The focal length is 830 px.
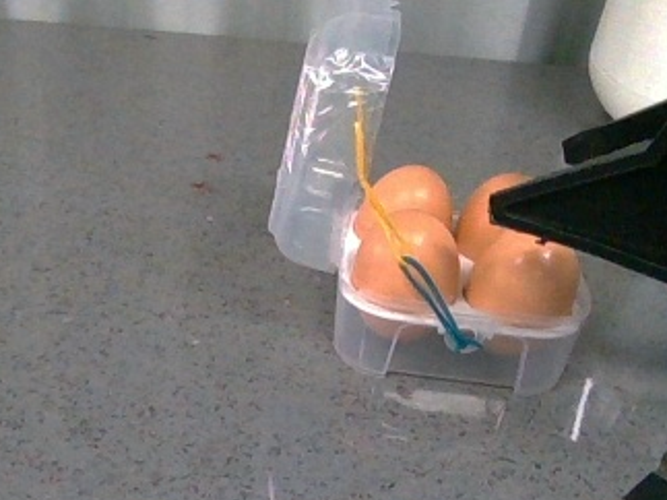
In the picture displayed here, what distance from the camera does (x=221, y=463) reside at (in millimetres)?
282

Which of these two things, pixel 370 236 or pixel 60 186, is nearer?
pixel 370 236

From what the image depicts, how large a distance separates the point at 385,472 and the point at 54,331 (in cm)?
15.1

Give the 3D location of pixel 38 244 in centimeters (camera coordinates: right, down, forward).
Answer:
(-14.8, -0.3, 40.1)

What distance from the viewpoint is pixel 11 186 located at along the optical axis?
1.489 feet

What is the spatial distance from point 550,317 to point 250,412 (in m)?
0.120

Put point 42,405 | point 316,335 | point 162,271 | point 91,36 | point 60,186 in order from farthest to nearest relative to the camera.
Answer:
point 91,36
point 60,186
point 162,271
point 316,335
point 42,405

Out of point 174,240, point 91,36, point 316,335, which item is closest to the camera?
point 316,335

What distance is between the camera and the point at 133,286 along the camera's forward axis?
0.377 meters

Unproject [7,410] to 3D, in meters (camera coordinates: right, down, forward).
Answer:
(-0.121, 0.059, 0.291)

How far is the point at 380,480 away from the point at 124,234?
0.202 meters

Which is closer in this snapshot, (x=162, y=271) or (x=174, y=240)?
(x=162, y=271)

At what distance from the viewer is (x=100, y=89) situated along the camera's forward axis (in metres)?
0.618

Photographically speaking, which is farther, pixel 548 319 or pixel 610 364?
pixel 610 364

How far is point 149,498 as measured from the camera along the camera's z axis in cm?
26.3

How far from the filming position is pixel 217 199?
18.45 inches

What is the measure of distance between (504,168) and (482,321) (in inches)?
10.04

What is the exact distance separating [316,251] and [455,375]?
75 millimetres

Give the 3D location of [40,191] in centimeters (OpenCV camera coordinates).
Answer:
(-16.6, -3.4, 45.5)

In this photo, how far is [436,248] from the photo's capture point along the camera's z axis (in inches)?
12.74

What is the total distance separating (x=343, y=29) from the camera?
295mm

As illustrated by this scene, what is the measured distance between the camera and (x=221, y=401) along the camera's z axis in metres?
0.311

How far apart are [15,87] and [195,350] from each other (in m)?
0.361
